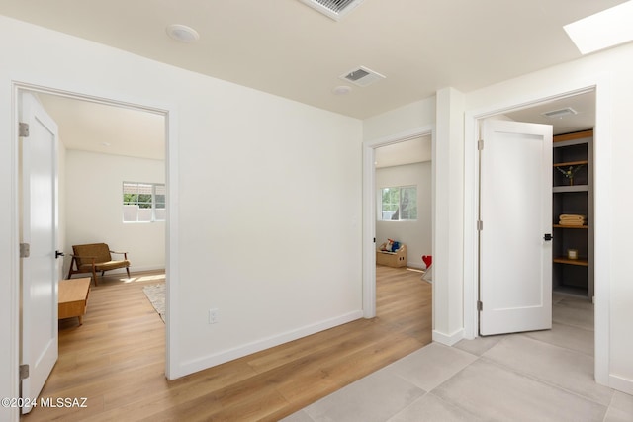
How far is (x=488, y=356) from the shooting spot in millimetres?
2590

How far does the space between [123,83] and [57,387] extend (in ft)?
7.58

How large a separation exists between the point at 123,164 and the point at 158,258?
219cm

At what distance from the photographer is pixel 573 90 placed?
2.29m

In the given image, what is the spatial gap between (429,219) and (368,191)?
12.2ft

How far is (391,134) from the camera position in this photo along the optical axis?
11.1 feet

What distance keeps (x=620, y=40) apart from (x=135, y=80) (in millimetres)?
3456

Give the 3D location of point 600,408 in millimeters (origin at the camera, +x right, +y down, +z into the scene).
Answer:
(1827, 1271, 1886)

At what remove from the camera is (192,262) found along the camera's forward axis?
7.89 feet

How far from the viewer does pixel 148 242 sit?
6.58 metres

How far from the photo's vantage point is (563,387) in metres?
2.12

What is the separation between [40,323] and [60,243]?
12.5ft

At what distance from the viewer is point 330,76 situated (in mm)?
2516

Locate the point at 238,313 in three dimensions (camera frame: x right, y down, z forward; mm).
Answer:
(-707, 937, 2674)

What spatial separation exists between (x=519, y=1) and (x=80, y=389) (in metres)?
3.85

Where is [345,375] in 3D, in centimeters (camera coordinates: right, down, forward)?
(24, 133, 238)

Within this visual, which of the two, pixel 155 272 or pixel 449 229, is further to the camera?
pixel 155 272

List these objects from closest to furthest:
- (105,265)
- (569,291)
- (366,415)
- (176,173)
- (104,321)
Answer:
(366,415) < (176,173) < (104,321) < (569,291) < (105,265)

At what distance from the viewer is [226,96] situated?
8.52 feet

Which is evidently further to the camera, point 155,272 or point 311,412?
point 155,272

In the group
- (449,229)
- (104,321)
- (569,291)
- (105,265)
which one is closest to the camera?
(449,229)

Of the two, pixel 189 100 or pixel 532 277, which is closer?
pixel 189 100

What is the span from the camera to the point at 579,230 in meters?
4.74
